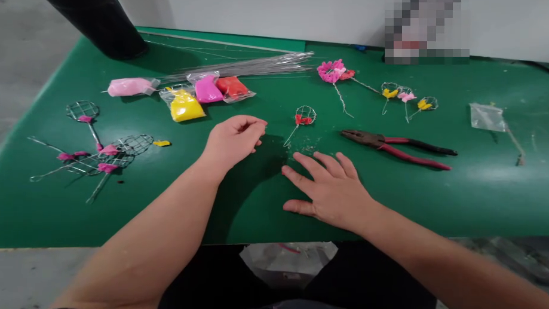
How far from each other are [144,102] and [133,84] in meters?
0.040

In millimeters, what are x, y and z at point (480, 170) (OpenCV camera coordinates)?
(378, 38, 344)

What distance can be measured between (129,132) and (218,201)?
0.211m

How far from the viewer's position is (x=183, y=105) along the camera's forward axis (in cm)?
31.2

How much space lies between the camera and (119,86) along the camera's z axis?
308 mm

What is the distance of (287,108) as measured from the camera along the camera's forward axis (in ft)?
1.142

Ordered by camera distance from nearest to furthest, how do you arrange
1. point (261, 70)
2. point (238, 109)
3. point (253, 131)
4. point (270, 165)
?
1. point (253, 131)
2. point (270, 165)
3. point (238, 109)
4. point (261, 70)

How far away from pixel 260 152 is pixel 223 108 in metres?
0.131

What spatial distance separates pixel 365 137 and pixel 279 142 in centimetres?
15.2

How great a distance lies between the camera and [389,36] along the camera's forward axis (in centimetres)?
40.9

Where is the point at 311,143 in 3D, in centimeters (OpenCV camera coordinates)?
(6.5, -2.5, 32.6)

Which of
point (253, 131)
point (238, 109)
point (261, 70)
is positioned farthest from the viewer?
point (261, 70)

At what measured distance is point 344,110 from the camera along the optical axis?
360mm

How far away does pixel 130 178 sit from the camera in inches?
11.20

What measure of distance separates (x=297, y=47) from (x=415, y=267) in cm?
53.9

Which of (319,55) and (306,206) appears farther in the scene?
(319,55)

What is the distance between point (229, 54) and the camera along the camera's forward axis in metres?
0.386

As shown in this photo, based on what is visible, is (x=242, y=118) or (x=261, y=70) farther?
(x=261, y=70)

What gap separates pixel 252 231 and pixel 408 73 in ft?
1.779

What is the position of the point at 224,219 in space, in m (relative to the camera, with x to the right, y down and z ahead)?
(-0.069, 0.117, 0.269)

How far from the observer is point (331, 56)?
1.352 feet

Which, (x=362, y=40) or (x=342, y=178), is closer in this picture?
(x=342, y=178)

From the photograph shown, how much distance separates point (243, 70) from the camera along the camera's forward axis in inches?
14.63
